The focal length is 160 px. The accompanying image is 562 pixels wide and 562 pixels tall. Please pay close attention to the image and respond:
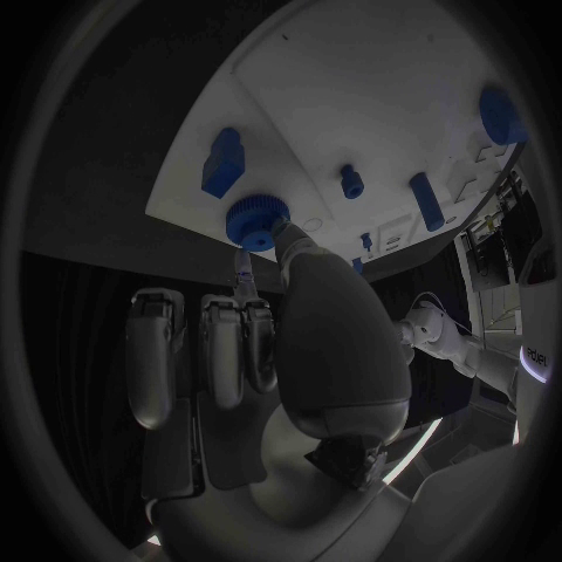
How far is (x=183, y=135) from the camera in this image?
0.202ft

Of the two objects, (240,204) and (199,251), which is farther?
(199,251)

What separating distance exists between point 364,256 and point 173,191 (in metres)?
0.338

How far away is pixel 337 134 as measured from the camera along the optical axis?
0.210 ft

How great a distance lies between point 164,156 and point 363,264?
0.417 m

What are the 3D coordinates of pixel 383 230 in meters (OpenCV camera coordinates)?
(0.150, -0.057, 0.188)

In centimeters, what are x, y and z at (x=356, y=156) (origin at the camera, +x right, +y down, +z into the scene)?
(4.8, -6.0, 7.7)

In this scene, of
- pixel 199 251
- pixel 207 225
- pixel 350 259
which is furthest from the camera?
pixel 350 259

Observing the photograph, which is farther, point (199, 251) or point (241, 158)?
point (199, 251)

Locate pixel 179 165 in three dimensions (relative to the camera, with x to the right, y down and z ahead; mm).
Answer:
(-61, -58, 77)

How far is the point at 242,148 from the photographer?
69mm

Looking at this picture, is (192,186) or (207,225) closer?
(192,186)

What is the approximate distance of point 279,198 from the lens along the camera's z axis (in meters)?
0.124

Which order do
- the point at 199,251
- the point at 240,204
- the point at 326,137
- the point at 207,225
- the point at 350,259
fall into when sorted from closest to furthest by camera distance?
1. the point at 326,137
2. the point at 240,204
3. the point at 207,225
4. the point at 199,251
5. the point at 350,259

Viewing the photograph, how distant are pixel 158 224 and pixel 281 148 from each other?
12.6 centimetres

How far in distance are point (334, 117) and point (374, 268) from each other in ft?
1.521

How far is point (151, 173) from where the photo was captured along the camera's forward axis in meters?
0.078

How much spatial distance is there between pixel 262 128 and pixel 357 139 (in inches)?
2.07

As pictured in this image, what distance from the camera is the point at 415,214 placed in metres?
0.164

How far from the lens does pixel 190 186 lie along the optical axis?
0.094 m

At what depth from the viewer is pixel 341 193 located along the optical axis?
0.108 meters

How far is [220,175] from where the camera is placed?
2.53 inches

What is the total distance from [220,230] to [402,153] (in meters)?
0.162
